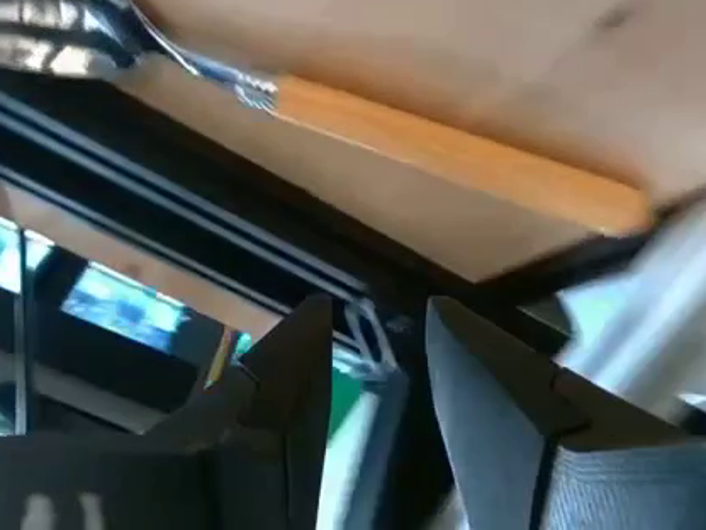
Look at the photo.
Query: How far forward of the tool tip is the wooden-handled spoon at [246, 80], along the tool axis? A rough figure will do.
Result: ~7 centimeters
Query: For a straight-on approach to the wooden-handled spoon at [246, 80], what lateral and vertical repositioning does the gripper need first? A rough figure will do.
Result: 4 centimeters left / 4 centimeters up
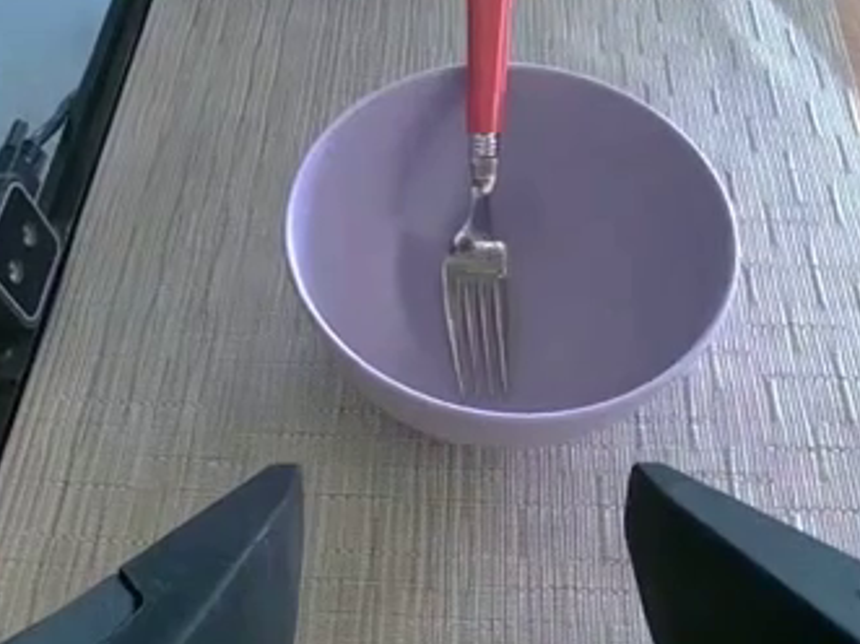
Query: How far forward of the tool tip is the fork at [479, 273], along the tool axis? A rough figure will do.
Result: ~21 centimeters
